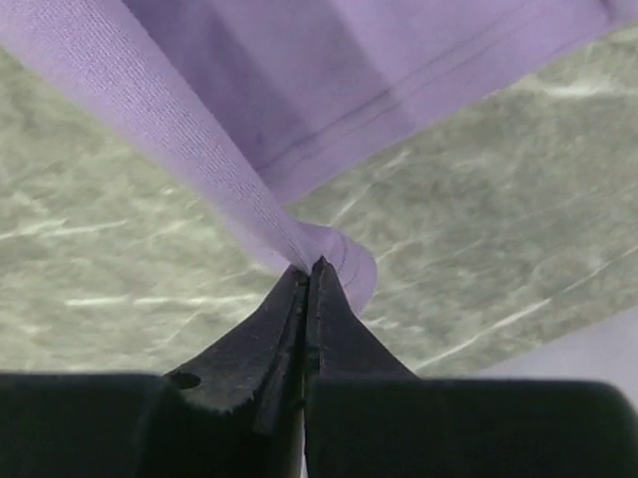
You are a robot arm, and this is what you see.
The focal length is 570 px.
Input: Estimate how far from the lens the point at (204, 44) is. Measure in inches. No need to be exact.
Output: 7 inches or so.
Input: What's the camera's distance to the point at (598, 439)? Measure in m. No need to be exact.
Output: It's about 0.03 metres away.
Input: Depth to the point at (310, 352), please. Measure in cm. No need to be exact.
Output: Maybe 9 centimetres.
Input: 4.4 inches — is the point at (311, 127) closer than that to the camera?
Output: No
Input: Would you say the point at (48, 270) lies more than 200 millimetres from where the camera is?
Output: Yes
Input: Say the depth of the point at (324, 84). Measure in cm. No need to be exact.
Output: Maybe 19 centimetres.
